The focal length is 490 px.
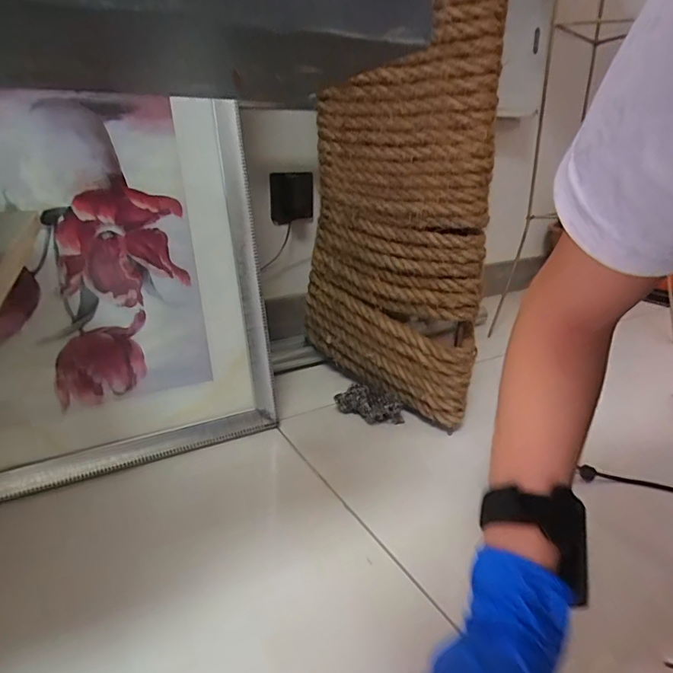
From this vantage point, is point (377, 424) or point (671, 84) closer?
point (671, 84)

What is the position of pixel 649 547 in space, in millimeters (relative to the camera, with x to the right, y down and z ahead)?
(340, 229, 529)

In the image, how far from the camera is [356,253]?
0.731 metres

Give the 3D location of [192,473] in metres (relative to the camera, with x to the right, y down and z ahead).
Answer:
(-0.177, 0.170, 0.603)

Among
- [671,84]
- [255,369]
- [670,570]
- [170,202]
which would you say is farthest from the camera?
[255,369]

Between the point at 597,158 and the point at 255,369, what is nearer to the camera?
the point at 597,158

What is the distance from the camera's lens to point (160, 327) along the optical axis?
1.987 ft

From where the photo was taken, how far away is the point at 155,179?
1.913 feet

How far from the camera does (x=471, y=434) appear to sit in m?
0.641

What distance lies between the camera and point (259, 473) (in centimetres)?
60.8

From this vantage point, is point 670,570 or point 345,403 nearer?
point 670,570

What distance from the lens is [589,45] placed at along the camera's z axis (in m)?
1.028

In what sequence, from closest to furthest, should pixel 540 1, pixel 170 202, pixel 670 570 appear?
1. pixel 670 570
2. pixel 170 202
3. pixel 540 1

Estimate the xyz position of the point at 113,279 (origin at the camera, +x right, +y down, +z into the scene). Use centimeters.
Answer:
(-27.1, -7.0, 59.4)

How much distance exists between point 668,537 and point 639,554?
0.119 feet

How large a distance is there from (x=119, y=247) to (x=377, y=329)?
35.8cm

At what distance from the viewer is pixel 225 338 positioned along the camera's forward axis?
81.0 centimetres

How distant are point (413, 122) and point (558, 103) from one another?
0.611 m

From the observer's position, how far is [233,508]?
1.818 feet

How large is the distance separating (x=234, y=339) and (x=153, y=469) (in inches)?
10.71

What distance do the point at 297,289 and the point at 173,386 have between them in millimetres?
442

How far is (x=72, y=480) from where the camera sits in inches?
22.73

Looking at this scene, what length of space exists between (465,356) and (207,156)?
0.406 meters
